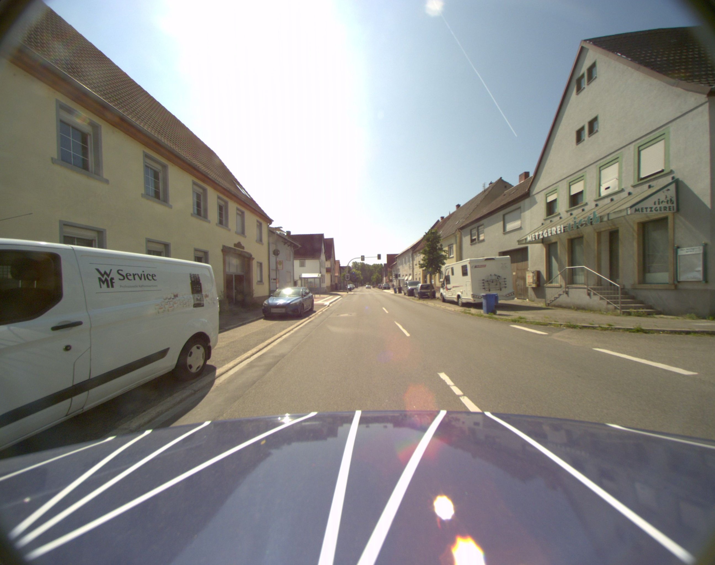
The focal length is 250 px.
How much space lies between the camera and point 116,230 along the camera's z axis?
767cm

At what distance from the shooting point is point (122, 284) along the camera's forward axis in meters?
2.97

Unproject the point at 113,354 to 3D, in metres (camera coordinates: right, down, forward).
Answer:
(-2.70, 0.76, 2.76)

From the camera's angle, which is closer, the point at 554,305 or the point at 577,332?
the point at 577,332

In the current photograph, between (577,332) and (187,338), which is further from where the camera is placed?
(577,332)

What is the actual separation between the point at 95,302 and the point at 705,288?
14.4 meters

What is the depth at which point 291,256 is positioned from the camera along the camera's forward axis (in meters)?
32.6

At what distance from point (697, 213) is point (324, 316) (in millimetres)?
14117

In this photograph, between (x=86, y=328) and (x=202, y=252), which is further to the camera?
(x=202, y=252)

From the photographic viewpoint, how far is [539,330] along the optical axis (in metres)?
8.16

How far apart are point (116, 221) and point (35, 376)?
25.5 feet

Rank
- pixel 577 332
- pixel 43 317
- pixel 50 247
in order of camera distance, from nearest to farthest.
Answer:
1. pixel 43 317
2. pixel 50 247
3. pixel 577 332

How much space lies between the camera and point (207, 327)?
4.53 m

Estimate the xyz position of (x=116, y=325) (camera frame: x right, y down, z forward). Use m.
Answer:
(-2.71, 0.45, 2.81)

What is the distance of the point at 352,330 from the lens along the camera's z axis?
30.5 ft

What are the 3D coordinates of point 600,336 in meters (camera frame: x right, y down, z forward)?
(6.86, 1.44, 7.13)

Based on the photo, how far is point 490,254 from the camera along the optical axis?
21122mm

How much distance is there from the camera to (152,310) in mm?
3325

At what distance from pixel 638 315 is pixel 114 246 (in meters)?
17.6

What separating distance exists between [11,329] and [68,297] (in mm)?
457

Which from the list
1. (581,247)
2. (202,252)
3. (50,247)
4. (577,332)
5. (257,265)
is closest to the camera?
(50,247)

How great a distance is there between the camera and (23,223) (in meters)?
5.55

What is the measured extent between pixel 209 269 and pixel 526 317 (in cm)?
1463
